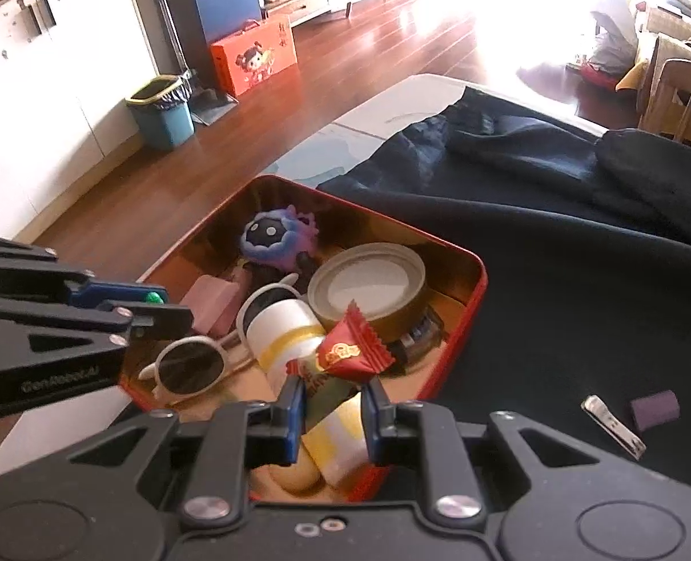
Tell me how far into the scene the surface at 544,39 sits, measured from the camera.

From the lens, the surface at 544,39 is about 249.7 cm away.

In the actual world, the surface at 111,436 is how far from the surface at 544,39?

A string stretched from the surface at 111,436 to the surface at 544,39 would measure 336.8 cm.

Between the surface at 157,200 and the surface at 598,238, which is further from where the shot was taken?

Between the surface at 598,238 and the surface at 157,200, the one lying at greater depth is the surface at 157,200.

Give me the depth of the surface at 332,246.

The camera sees the surface at 332,246 at a depth of 32.4 cm.

So how far away from us is the surface at 53,21 in this picture?

Seen from the camera, the surface at 53,21 lies at a depth of 114.8 cm.

At what distance from the camera does the surface at 639,452 appear?

The surface at 639,452 lies at roughly 21.0 cm from the camera.

